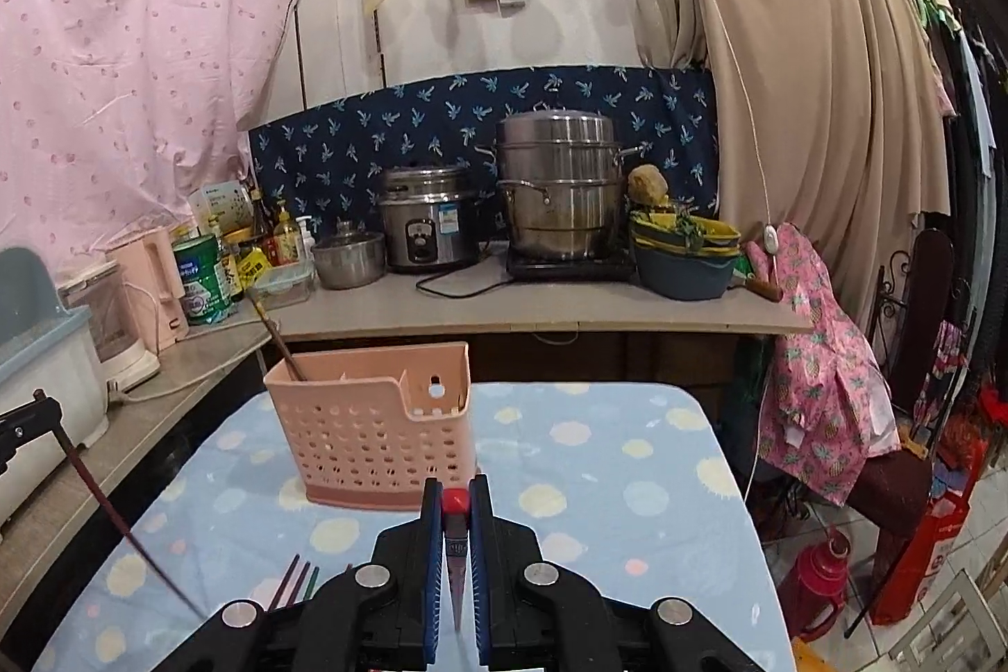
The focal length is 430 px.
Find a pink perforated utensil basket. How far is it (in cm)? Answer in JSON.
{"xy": [375, 422], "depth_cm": 37.0}
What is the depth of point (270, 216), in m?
1.168
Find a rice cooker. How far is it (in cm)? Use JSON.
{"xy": [425, 206], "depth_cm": 94.3}
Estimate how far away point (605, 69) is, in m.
0.915
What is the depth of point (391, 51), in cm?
105.1
